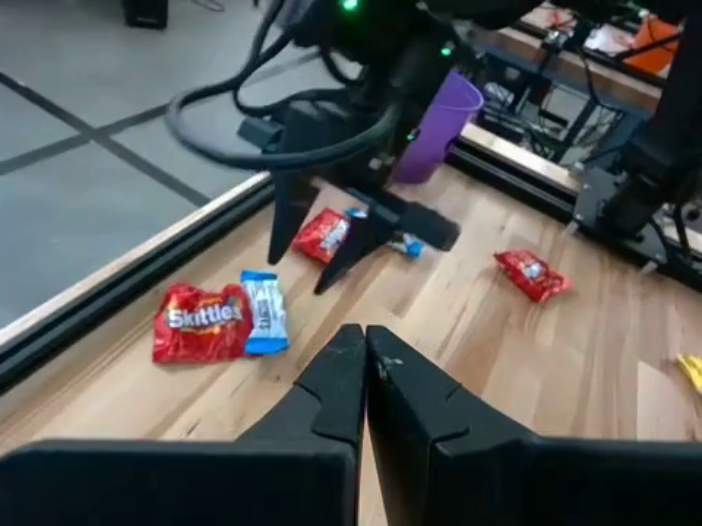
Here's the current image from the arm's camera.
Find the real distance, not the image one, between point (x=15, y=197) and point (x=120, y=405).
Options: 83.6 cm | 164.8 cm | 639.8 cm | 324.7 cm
164.8 cm

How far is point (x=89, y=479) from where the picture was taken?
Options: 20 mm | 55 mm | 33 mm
33 mm

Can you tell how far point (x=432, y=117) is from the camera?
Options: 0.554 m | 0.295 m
0.554 m

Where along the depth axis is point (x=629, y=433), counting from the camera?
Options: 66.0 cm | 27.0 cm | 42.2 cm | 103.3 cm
42.2 cm

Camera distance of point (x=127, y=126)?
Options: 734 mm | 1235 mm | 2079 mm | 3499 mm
2079 mm

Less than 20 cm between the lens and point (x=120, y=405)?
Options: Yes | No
No

